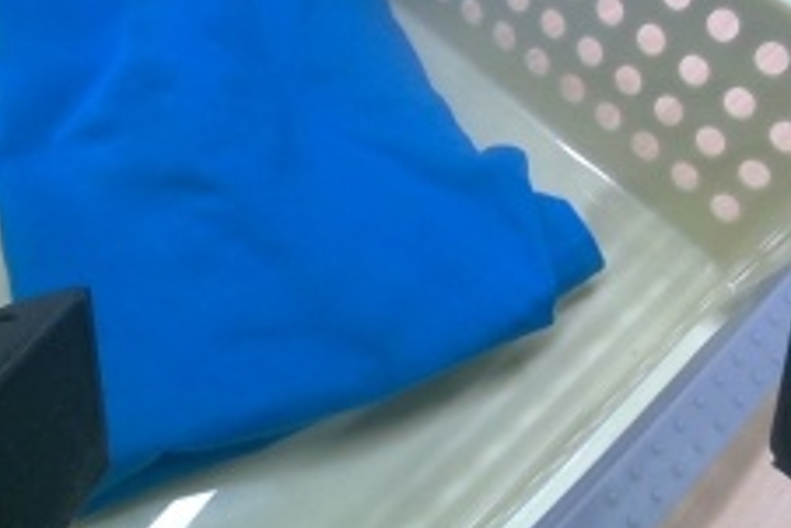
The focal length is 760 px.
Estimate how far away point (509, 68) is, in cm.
26.1
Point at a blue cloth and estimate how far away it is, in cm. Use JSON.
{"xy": [243, 180], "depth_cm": 20.7}
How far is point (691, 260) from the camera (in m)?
0.238
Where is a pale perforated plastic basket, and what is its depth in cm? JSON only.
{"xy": [733, 134], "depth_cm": 21.0}
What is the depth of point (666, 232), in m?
0.243
